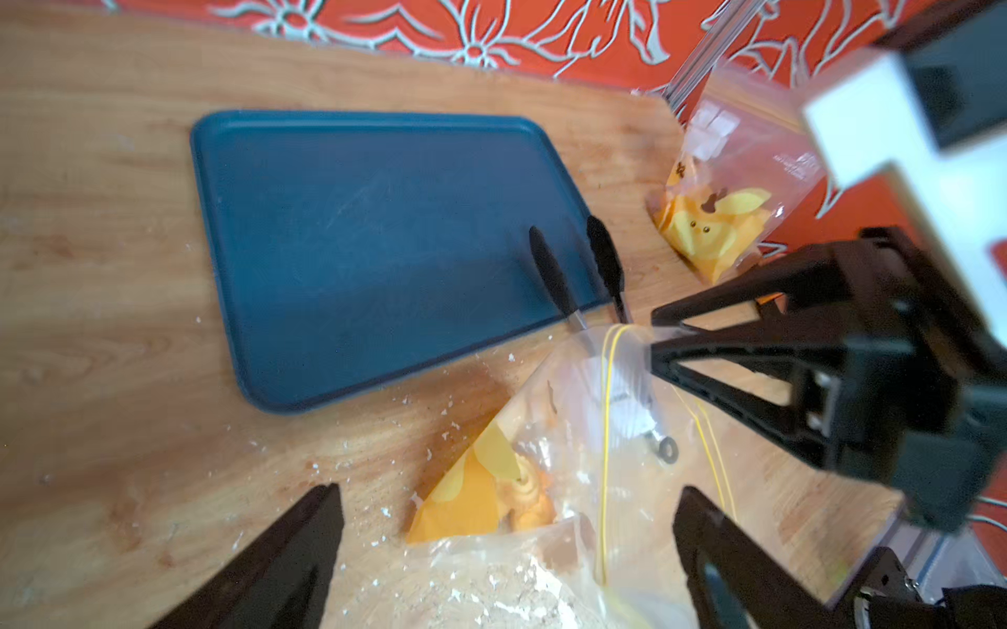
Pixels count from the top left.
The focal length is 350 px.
Q1. the depth at the blue tray at [368, 217], in inches? Round it.
A1. 13

Q2. Give me the longest visible dimension of the blue tray at [368, 217]. [inches] Round it.
A2. 15

